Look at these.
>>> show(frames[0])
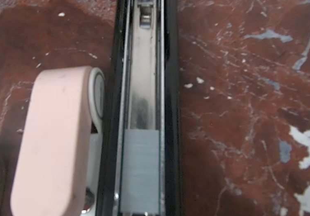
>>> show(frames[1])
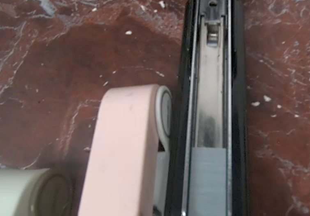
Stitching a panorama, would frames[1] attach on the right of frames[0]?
no

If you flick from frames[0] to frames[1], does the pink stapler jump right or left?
right

